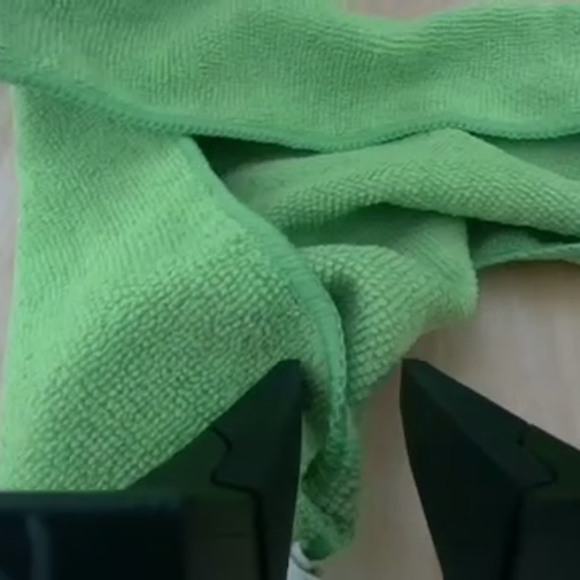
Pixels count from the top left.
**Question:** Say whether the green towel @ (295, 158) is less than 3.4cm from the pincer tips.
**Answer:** No

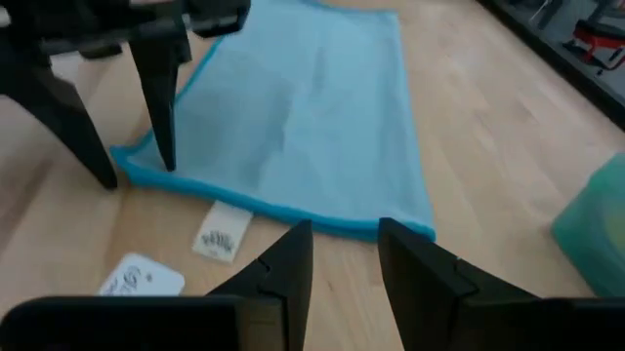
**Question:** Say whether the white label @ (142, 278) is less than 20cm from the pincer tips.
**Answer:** Yes

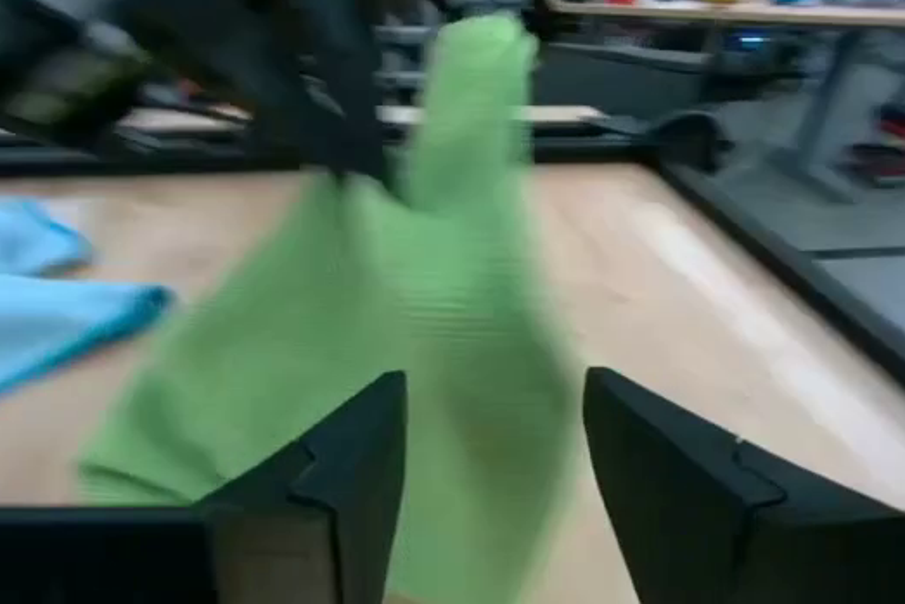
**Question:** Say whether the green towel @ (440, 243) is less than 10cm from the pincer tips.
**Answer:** Yes

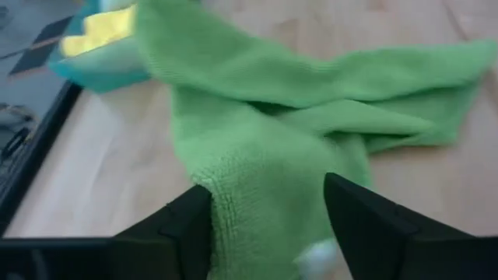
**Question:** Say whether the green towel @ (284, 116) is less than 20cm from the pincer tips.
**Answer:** Yes

